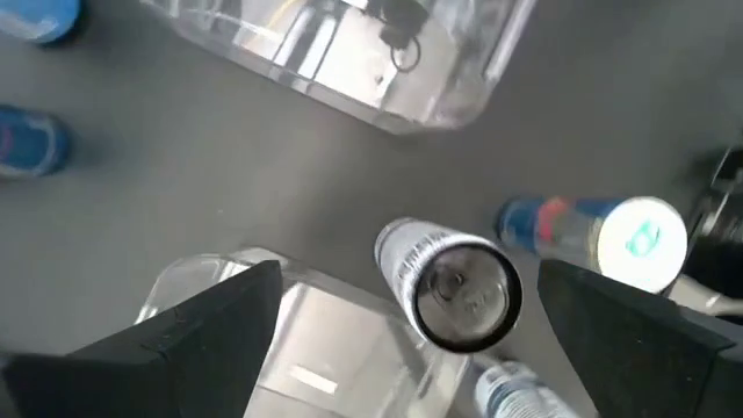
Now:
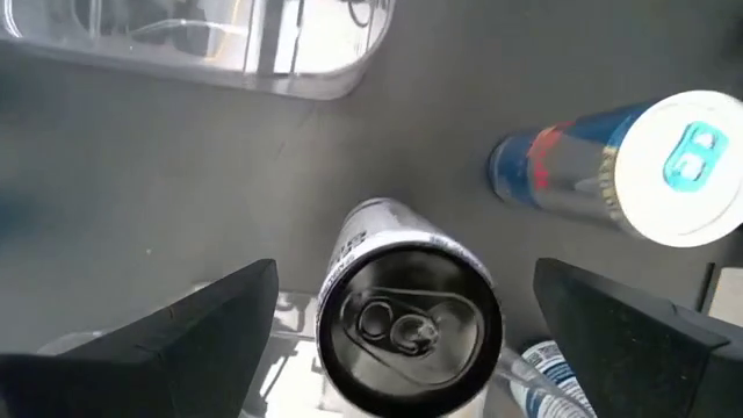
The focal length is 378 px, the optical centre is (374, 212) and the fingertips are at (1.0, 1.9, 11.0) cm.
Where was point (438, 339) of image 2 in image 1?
[482, 305]
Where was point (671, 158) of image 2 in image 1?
[632, 236]
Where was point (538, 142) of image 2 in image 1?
[546, 208]
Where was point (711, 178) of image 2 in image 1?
[653, 252]
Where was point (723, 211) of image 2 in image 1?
[657, 275]
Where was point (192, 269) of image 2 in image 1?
[241, 236]
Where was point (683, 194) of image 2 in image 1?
[637, 258]
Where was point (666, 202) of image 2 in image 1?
[625, 262]
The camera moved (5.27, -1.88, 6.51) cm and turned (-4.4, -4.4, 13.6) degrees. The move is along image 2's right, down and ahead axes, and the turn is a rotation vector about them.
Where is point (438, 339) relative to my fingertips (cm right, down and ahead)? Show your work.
Match in image 1: (482, 305)
Lens distortion: small
Corrected for the turn = (482, 305) rotated by (4.4, 4.4, -13.6) degrees = (528, 245)
Shift in y = 245 - 339 = -94 px
Pixels from centre = 245 - 212 = 33 px
Depth = (focal length × move down - pixels from centre × move ahead) / shift = (378 × (-1.88) - 33 × 6.51) / (-94) = (-710.64 - 214.83) / (-94) = -925.47 / (-94) = 9.8 cm
Right of the camera = (x - centre x) × depth / focal length = (438 - 374) × 9.8 / 378 = 1.7 cm
Down from the camera = (y - centre y) × depth / focal length = (339 - 212) × 9.8 / 378 = 3.3 cm
From the fingertips = (right, down, depth) - fingertips = (1.7, 3.3, 9.8) - (1.0, 1.9, 11.0) = (0.7, 1.4, -1.2) cm
Is that point where the fingertips would close? yes
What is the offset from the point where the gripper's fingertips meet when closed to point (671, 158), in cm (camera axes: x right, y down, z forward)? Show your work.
Match in image 1: (632, 236)
Lens distortion: small
Corrected for the turn = (632, 236) rotated by (4.4, 4.4, -13.6) degrees = (673, 139)
Shift in y = 139 - 158 = -19 px
Pixels from centre = 139 - 212 = -73 px
Depth = (focal length × move down - pixels from centre × move ahead) / shift = (378 × (-1.88) - (-73) × 6.51) / (-19) = (-710.64 - (-475.23)) / (-19) = -235.41 / (-19) = 12.4 cm
Right of the camera ≈ 9.9 cm
Down from the camera ≈ -1.8 cm
From the fingertips = (right, down, depth) - fingertips = (9.9, -1.8, 12.4) - (1.0, 1.9, 11.0) = (8.9, -3.7, 1.4) cm
Is that point where the fingertips would close? no
